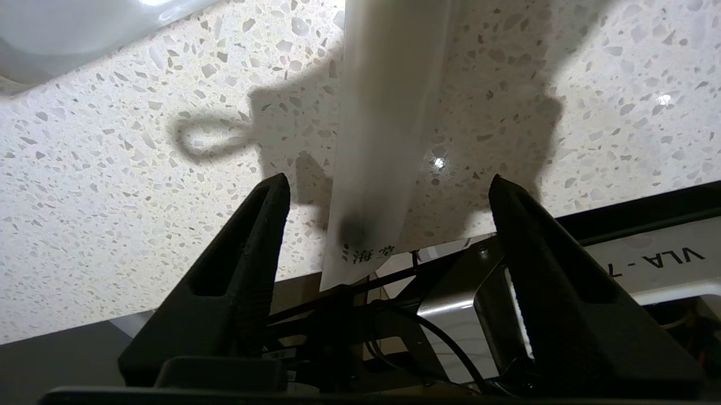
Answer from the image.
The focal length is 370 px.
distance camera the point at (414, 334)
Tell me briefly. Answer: 345 mm.
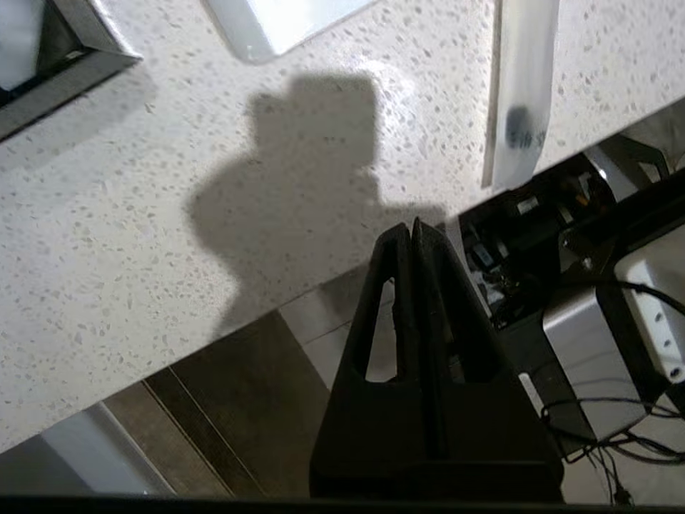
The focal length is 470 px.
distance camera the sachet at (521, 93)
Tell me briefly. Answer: 265 mm.
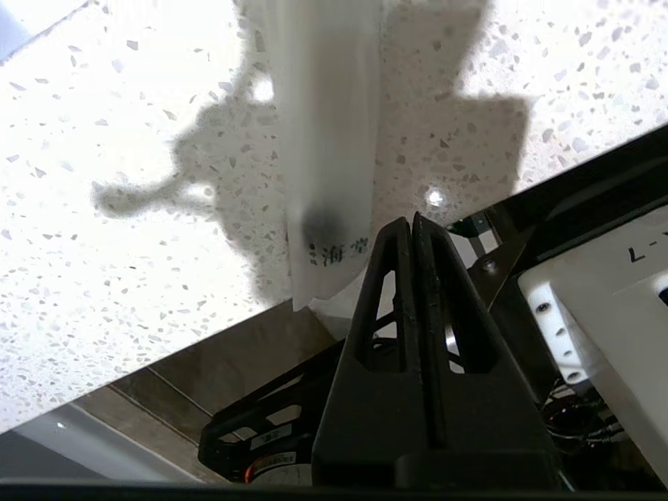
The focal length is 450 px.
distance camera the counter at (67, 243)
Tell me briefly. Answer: 187 mm.
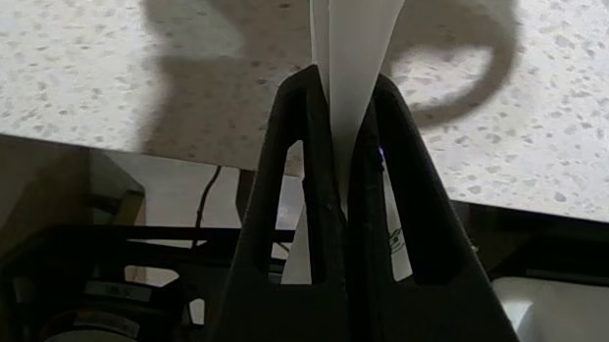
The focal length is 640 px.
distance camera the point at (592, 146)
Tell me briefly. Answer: 254 mm.
